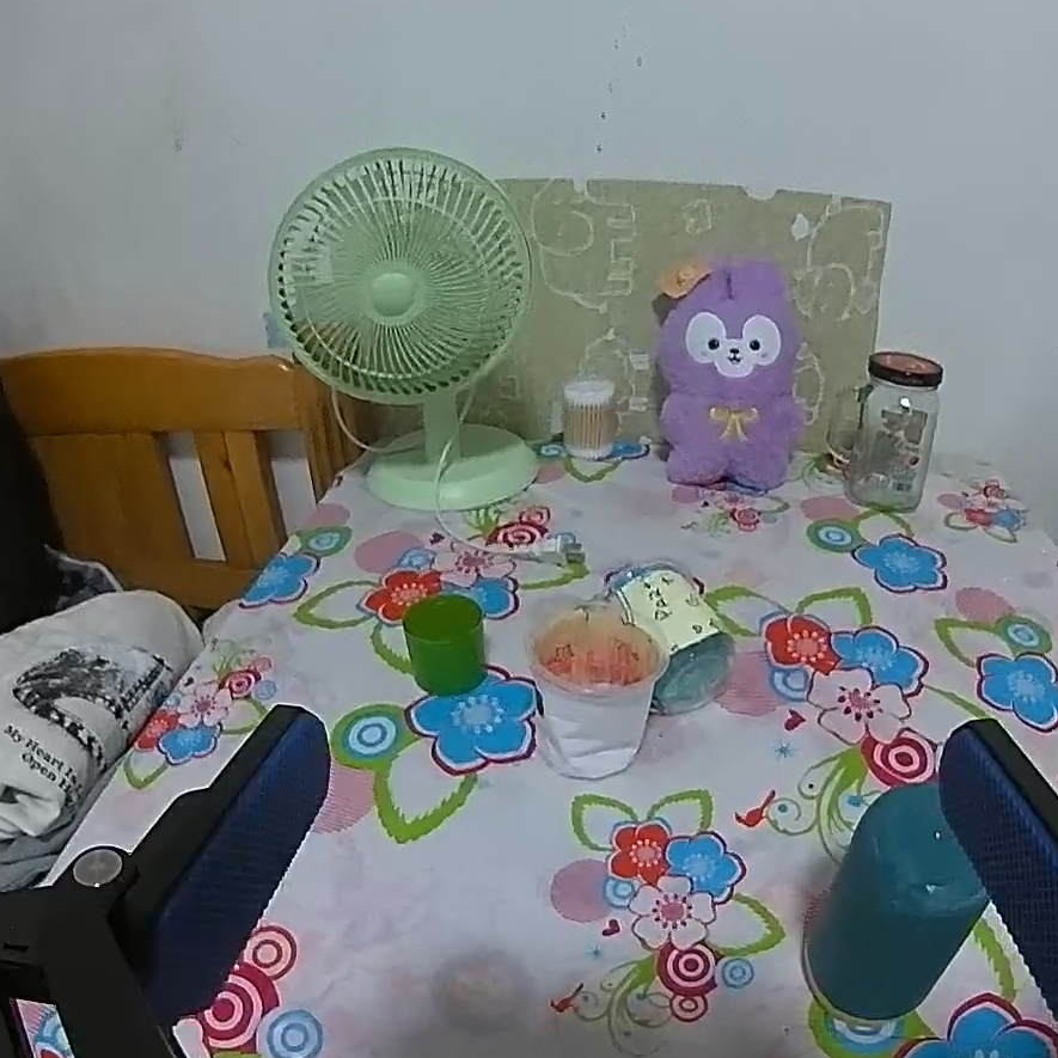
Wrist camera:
> Does nudging the purple plush toy on its right side, as the camera sees it, move it farther or closer, relative to the green cup seen at (442, 644)?
Options: farther | closer
closer
> Suppose the image is rotated so its right edge becomes the top edge. Would the green desk fan be below or above the white cup seen at (591, 698)?
Options: above | below
below
> If the green cup seen at (442, 644) and the purple plush toy were each packed in a box cut exactly to size, which box would the green cup seen at (442, 644) go into, the bigger box or the smaller box?
Options: the bigger box | the smaller box
the smaller box
> A tray lid slides in from the camera's right side. Which is hidden first: the purple plush toy or the green cup seen at (442, 644)?
Options: the purple plush toy | the green cup
the purple plush toy
> If this were one lens of a stereo pair, which would show the larger disparity between left and right images: the white cup seen at (591, 698) or the green desk fan?
Options: the green desk fan | the white cup
the white cup
> Which way in the image should the white cup seen at (591, 698) be dragged so it ends up nearer the green desk fan, left or right?
Options: left | right
left
